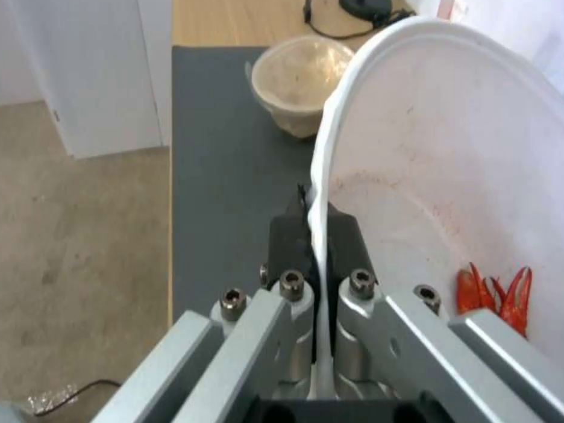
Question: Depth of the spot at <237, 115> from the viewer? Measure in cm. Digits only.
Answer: 49.4

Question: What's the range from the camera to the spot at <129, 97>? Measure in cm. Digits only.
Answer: 131.5

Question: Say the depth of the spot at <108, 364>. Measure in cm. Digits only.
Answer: 96.4

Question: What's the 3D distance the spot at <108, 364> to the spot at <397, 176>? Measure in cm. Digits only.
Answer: 108.2

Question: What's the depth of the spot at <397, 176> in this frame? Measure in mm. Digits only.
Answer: 201

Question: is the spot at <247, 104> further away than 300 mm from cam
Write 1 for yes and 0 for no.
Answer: 1

